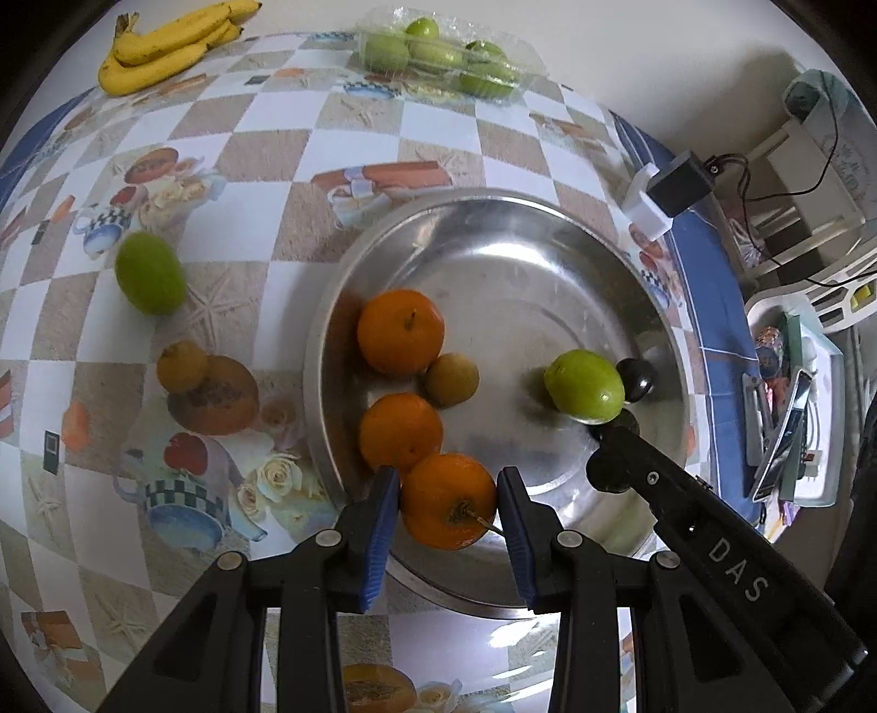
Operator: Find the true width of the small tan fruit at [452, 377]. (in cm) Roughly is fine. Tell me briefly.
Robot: The small tan fruit at [452, 377] is approximately 3 cm in width.
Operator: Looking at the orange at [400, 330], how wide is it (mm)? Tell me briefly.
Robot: The true width of the orange at [400, 330] is 39 mm.
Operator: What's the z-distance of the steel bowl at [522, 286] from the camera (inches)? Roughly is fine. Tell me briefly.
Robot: The estimated depth of the steel bowl at [522, 286] from the camera is 8 in.
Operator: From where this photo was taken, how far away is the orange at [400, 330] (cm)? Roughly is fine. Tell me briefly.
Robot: The range from the camera to the orange at [400, 330] is 14 cm.
